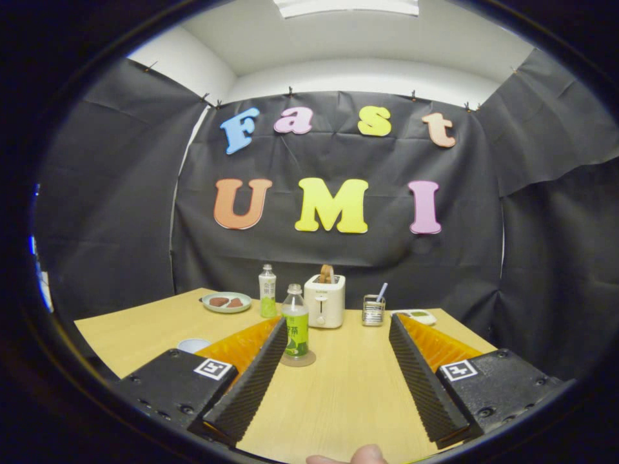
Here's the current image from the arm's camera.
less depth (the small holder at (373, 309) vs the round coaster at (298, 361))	the round coaster
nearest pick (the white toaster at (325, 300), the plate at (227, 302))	the white toaster
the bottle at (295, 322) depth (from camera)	40.9 centimeters
